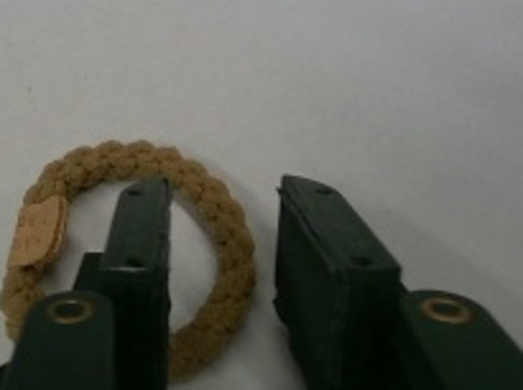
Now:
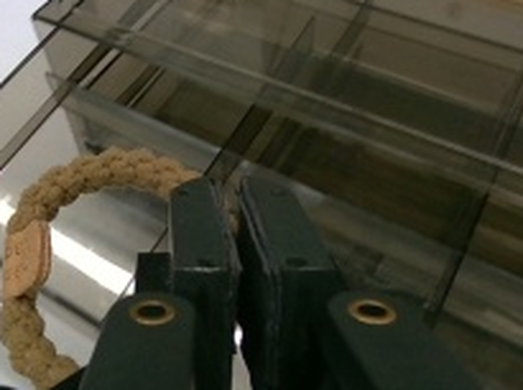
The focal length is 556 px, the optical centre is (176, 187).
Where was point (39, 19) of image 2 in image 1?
out of view
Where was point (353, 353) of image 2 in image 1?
on the gripper
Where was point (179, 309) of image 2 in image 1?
on the gripper
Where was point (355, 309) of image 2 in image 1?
on the gripper
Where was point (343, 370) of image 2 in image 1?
on the gripper
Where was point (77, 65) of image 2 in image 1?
out of view
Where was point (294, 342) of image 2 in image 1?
on the gripper
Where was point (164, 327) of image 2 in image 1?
on the gripper
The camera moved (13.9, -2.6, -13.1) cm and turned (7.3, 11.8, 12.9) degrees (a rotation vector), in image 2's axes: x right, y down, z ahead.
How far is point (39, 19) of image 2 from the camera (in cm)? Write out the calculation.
Same point in image 1: out of view, so can't triangulate
Depth ≈ 18.7 cm
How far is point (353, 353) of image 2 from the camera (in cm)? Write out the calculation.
Same point in image 1: it moves with the camera, so can't triangulate
Depth ≈ 6.4 cm
